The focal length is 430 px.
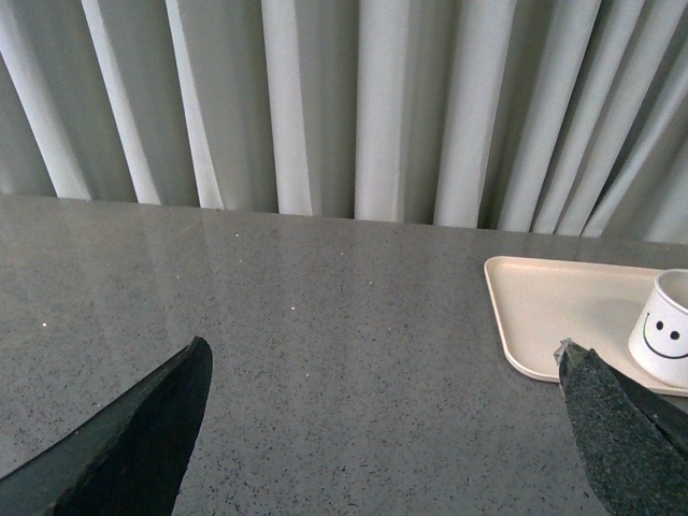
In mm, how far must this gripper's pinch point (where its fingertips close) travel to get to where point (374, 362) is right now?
344

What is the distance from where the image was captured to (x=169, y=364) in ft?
0.283

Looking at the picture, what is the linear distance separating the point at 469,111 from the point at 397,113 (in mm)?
102

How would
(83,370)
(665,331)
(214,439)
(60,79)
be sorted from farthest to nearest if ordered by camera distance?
(60,79) → (83,370) → (665,331) → (214,439)

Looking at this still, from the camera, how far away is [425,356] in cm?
44.6

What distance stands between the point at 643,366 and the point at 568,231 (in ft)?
1.027

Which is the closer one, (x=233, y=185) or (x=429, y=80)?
(x=429, y=80)

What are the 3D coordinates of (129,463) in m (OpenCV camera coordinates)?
(-0.034, 0.032, 0.068)

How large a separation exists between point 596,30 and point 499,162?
0.209 metres

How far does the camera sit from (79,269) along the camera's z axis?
1.909 feet

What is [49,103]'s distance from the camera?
0.671 m

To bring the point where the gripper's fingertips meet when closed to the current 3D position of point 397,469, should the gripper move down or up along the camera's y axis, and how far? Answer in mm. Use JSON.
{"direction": "down", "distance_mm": 140}

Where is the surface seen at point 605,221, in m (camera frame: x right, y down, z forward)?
(0.414, -0.067, 0.672)

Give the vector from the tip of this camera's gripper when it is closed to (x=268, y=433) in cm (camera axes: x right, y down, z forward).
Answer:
(-7.3, 12.2, 26.1)

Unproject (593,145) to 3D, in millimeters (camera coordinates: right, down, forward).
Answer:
(355, -169, 602)

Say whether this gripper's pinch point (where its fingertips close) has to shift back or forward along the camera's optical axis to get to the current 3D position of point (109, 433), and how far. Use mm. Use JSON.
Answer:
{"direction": "back", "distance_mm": 34}

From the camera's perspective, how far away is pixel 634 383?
0.278ft

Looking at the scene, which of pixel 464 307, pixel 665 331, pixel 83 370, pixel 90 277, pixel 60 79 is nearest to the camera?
pixel 665 331

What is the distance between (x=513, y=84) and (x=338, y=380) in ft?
1.569

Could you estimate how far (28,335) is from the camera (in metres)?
0.463

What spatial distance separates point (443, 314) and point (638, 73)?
39.1cm

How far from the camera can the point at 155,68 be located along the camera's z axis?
0.638 metres

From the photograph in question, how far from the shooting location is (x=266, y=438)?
1.176ft

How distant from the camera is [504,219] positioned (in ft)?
2.318

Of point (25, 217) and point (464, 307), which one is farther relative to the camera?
point (25, 217)

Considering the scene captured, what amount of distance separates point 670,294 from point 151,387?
502 millimetres

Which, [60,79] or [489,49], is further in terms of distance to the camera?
[60,79]
